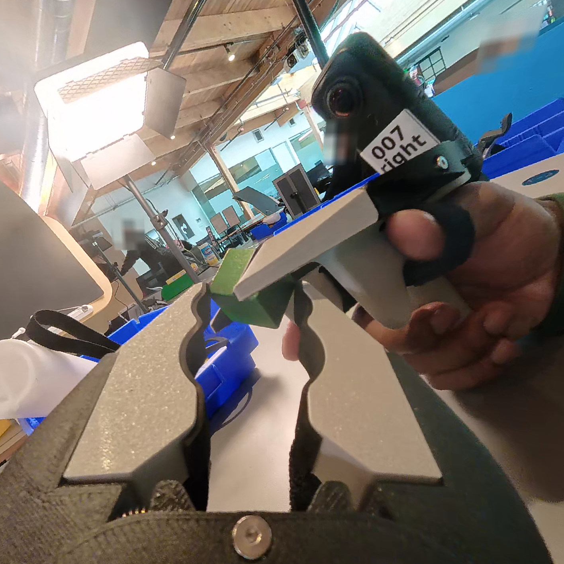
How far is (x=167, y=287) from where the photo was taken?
7.848 ft

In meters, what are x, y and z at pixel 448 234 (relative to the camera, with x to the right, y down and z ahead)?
(0.066, -0.017, 0.141)

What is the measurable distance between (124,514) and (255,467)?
19.2cm

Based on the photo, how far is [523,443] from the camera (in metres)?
0.157

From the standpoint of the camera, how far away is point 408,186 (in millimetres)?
144

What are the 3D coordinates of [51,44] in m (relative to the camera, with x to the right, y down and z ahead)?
(-1.647, -1.644, 2.340)

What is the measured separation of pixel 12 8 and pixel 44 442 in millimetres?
4245

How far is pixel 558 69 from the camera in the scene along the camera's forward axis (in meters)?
0.669

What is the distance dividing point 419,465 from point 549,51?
0.853 metres

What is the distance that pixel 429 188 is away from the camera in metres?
0.150

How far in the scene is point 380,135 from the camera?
0.716ft

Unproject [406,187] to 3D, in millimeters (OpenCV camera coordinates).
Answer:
(49, -37, 144)

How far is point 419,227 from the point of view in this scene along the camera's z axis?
5.37 inches

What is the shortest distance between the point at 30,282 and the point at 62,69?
1.215ft

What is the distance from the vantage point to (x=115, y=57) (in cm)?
58.1

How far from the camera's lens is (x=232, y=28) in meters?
4.941

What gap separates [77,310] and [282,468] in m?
0.557
